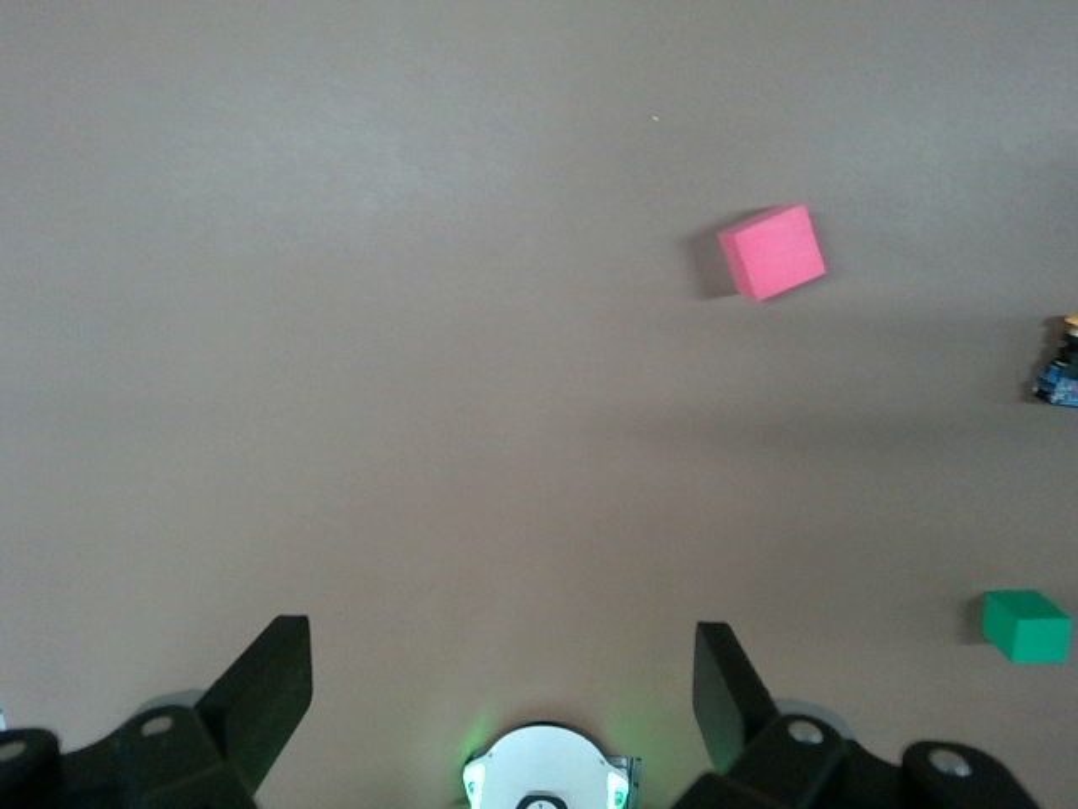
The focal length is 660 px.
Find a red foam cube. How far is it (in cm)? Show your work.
Location: (772, 251)
Opposite edges: (759, 215), (786, 290)
Span in the image = √((786 - 759)² + (290 - 215)²) = 80 px
True span ≈ 6.4 cm
Distance from the camera = focal length × true span / span in the image = 660 × 6.4 / 80 = 52.8 cm
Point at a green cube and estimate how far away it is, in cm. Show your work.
Location: (1028, 627)
Opposite edges: (1026, 590), (1026, 663)
Span in the image = 663 - 590 = 73 px
True span ≈ 7.1 cm
Distance from the camera = focal length × true span / span in the image = 660 × 7.1 / 73 = 64.2 cm
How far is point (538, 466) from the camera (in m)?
0.649
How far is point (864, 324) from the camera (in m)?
0.596
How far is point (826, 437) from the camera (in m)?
0.628
